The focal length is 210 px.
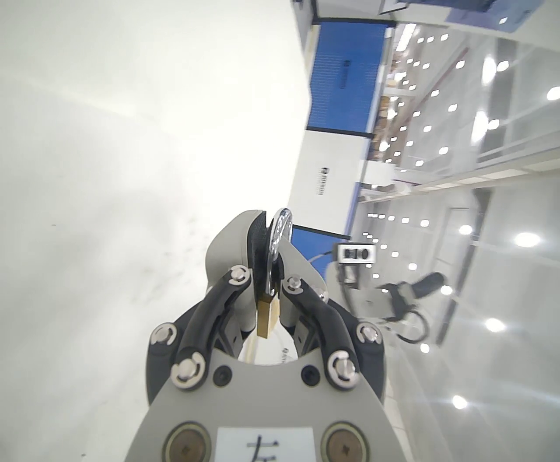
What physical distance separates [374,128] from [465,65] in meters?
3.427

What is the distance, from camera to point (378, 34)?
2.400m

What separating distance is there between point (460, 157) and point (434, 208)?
60.84 inches

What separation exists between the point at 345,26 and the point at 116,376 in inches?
148.42

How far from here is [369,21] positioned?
2.402m

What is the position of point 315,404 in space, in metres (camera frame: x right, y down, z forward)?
(0.011, 0.046, 0.054)

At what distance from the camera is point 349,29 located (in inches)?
98.29

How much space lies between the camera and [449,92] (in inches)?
164.14

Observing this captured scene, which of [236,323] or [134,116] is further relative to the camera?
[134,116]

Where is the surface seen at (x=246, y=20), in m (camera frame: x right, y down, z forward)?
(-0.025, -0.209, 0.195)

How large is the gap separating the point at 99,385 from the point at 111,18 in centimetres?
23.0

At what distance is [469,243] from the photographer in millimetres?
4292

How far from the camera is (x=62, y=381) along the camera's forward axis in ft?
0.375

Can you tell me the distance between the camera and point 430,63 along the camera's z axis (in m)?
4.102

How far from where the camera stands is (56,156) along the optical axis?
3.48 inches

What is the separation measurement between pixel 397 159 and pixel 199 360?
6437 mm

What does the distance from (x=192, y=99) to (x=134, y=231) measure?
11.0cm

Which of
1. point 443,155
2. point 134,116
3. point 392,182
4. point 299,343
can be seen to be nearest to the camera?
point 299,343

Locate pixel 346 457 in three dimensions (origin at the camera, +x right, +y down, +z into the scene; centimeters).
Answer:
(1.7, 5.3, 4.5)

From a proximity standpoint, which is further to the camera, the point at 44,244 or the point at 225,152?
the point at 225,152

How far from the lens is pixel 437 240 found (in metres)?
4.965

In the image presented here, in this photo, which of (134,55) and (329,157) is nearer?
(134,55)

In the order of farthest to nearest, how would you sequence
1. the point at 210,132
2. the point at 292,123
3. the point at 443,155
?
the point at 443,155, the point at 292,123, the point at 210,132
